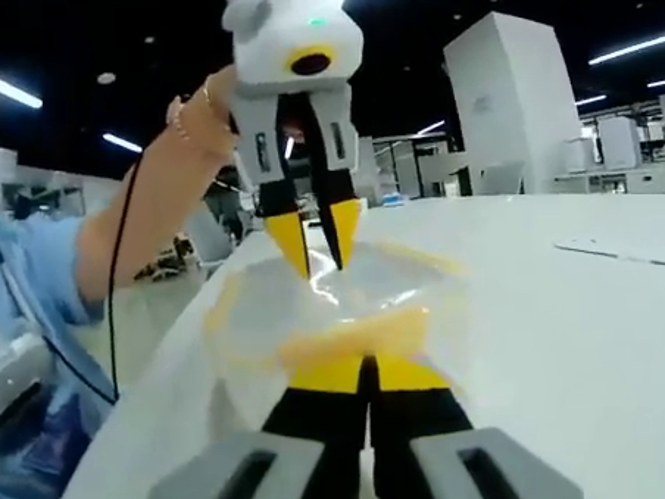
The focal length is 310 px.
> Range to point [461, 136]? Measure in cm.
354.9 centimetres.
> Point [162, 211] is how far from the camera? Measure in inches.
10.9 inches.
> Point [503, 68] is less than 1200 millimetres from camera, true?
No.
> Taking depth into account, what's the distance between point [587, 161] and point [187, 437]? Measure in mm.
2922 millimetres.
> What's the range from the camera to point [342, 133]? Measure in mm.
202 millimetres.
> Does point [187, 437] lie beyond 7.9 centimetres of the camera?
Yes.
